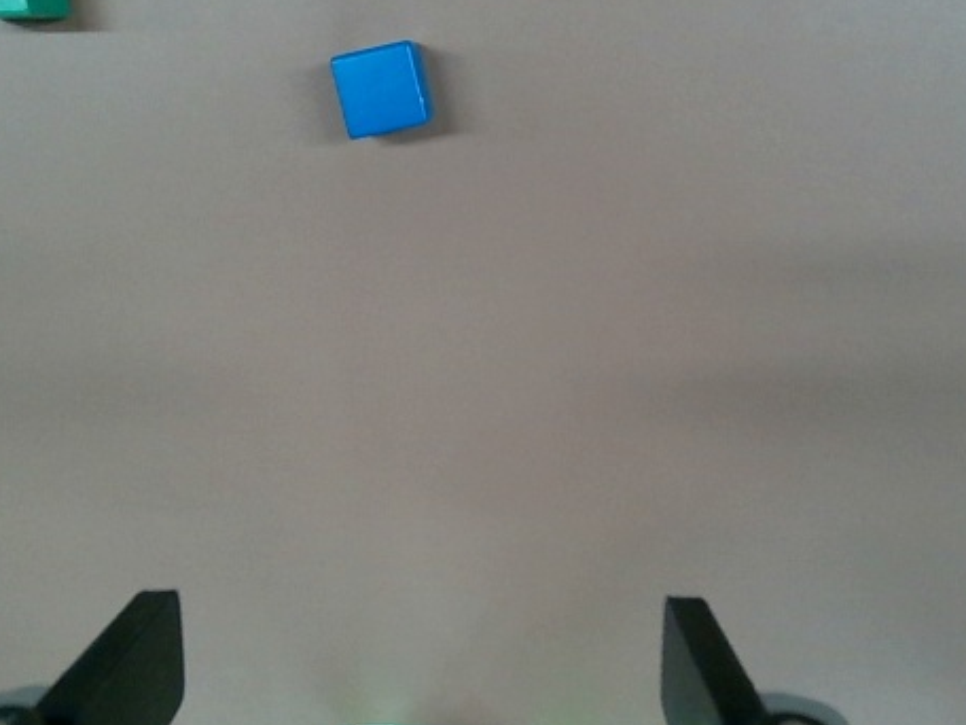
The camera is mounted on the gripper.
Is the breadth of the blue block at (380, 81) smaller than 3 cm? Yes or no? no
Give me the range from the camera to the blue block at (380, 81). Approximately 49.1 cm.
